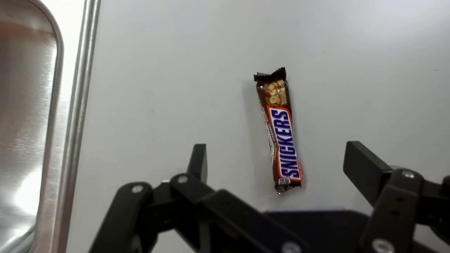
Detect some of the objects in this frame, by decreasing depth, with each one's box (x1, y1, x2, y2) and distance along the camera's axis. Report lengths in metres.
silver metal tray: [0, 0, 99, 253], 0.277 m
Snickers candy bar: [254, 67, 303, 194], 0.255 m

